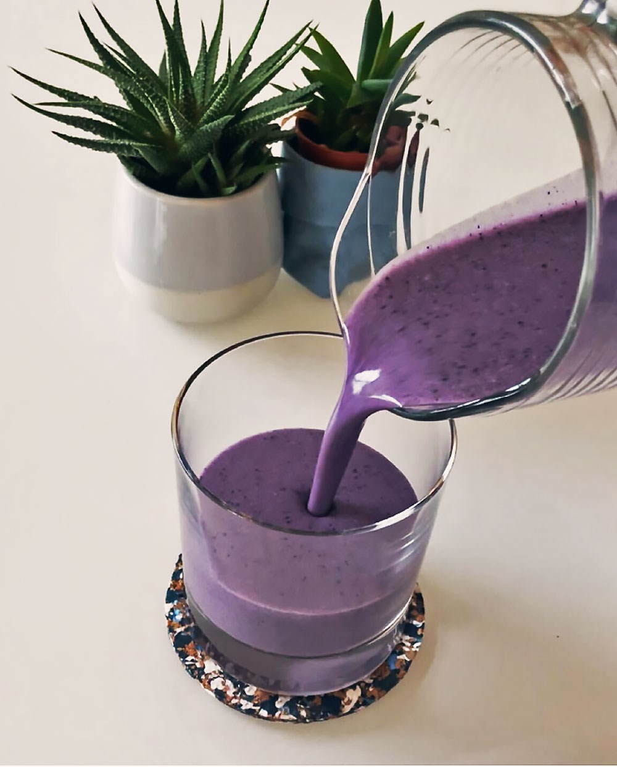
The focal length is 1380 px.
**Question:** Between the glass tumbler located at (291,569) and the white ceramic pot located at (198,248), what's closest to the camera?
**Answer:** The glass tumbler

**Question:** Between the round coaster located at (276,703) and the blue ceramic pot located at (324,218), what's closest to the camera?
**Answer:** The round coaster

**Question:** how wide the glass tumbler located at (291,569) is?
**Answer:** 91 mm

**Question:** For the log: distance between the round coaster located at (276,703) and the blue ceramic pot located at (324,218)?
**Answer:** 224 mm

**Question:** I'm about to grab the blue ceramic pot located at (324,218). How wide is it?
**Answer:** 66 mm

